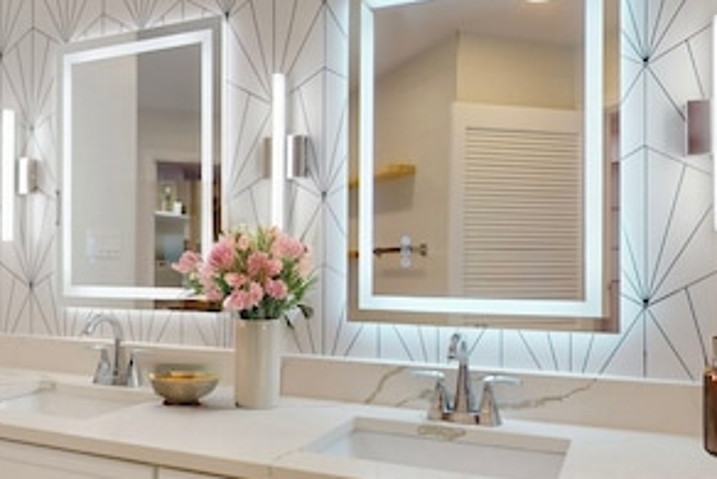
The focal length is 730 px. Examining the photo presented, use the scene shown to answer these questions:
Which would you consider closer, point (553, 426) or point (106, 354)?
point (553, 426)

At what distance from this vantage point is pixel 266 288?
166 cm

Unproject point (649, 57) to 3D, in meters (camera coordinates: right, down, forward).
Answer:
(0.59, -0.38, 1.64)

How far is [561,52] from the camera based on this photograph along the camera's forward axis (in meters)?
1.68

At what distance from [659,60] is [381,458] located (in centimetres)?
101

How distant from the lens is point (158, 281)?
6.68 ft

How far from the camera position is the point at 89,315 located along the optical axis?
2.11 m

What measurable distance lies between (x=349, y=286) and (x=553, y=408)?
1.77ft

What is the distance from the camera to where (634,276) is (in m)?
1.63

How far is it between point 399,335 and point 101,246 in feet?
3.06

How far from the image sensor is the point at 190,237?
200 cm

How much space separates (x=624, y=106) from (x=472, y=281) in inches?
19.1

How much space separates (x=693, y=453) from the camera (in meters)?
1.40

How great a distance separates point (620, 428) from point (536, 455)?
0.20 metres

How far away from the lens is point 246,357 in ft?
5.56

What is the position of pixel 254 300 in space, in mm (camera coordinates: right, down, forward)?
(-244, 141, 1636)

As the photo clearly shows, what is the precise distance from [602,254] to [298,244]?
0.66 m

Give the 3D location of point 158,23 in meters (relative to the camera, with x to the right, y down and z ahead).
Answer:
(-0.58, -0.62, 2.06)
